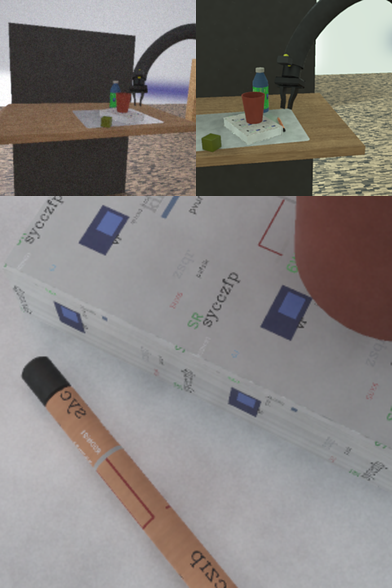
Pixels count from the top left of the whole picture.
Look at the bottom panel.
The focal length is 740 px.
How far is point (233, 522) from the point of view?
7.68 inches

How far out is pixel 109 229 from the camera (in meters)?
0.19

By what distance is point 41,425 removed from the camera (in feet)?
0.66

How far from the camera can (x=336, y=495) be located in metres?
0.20

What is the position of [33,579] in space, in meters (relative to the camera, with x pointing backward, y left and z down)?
(-0.189, 0.042, 0.048)

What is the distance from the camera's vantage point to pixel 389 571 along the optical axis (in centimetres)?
19.2

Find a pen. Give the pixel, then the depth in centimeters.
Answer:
(159, 521), 18.5 centimeters

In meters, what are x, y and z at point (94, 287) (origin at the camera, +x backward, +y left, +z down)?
(-0.186, 0.026, -0.027)

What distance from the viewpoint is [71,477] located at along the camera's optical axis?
0.20 m

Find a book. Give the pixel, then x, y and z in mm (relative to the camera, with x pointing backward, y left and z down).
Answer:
[243, 324], at (-184, -12, -17)

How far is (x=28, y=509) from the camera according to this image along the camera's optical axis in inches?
7.65

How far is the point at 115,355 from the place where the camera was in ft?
0.68
